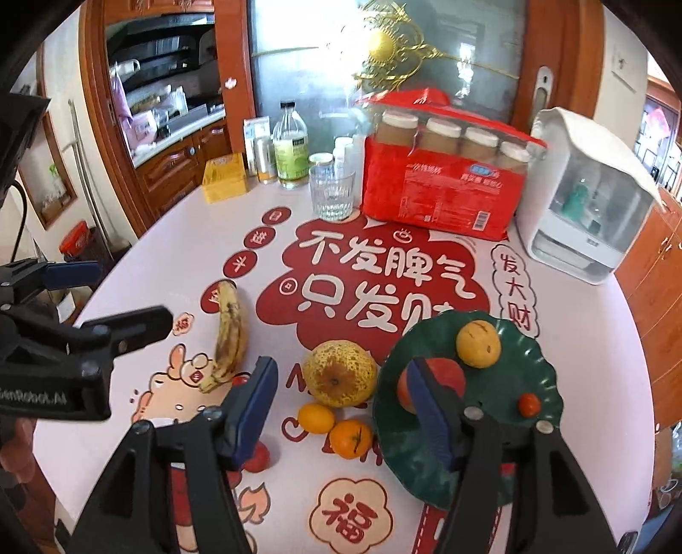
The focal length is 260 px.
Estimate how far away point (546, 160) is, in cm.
30.5
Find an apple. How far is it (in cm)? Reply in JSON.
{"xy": [448, 375], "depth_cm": 21.2}
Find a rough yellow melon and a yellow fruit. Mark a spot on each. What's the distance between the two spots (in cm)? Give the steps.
Rough yellow melon: at (341, 373), depth ≈ 22.6 cm
Yellow fruit: at (478, 343), depth ≈ 24.7 cm
Gap in the image plane ≈ 14.7 cm
Depth gap = 24.7 - 22.6 = 2.1 cm
Distance = √(gap in the image plane² + depth gap²) = √(14.7² + 2.1²) = 14.8 cm
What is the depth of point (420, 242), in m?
0.42
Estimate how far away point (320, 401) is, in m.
0.26
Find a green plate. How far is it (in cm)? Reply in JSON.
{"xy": [497, 394], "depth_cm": 24.7}
